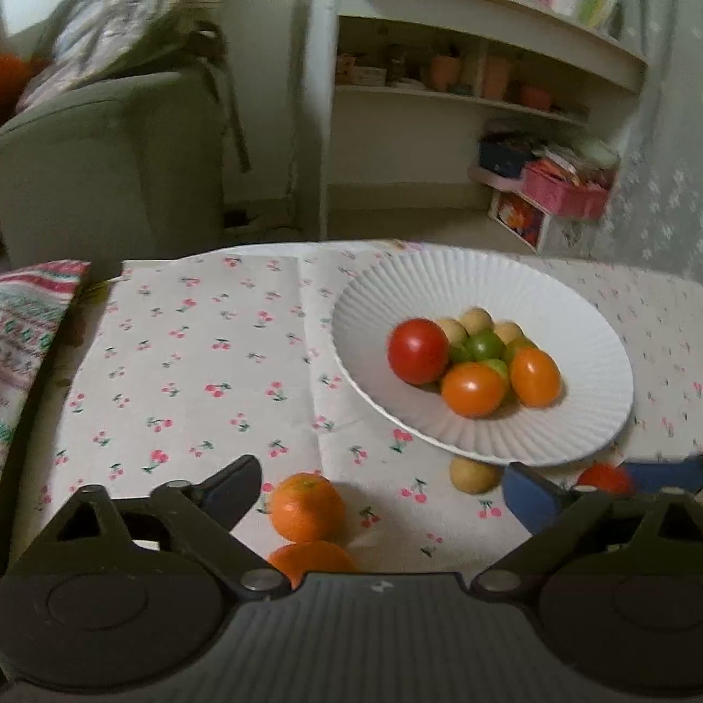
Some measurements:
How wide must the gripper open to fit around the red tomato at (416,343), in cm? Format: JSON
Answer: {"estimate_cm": 3.4}
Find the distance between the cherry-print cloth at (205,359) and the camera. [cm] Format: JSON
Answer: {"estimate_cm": 27.6}
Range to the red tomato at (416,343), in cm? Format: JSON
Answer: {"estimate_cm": 22.4}
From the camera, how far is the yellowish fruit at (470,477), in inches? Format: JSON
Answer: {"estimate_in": 8.2}
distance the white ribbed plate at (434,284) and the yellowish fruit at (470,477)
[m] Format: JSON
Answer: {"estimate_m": 0.168}
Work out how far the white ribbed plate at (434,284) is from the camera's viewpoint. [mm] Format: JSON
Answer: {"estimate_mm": 319}
